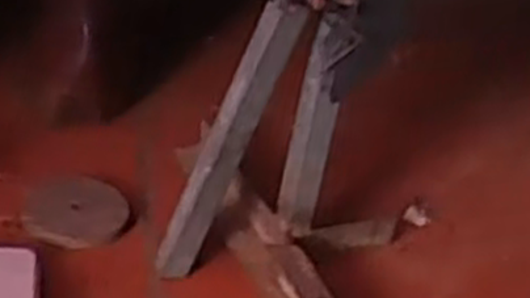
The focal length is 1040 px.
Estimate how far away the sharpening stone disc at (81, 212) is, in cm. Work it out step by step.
Opposite edges: (20, 212), (130, 212)
Physical size ≈ 10.4 cm
Apparent size = 130 - 20 = 110 px
Depth = focal length * physical size / apparent size = 1040 * 10.4 / 110 = 98.3 cm
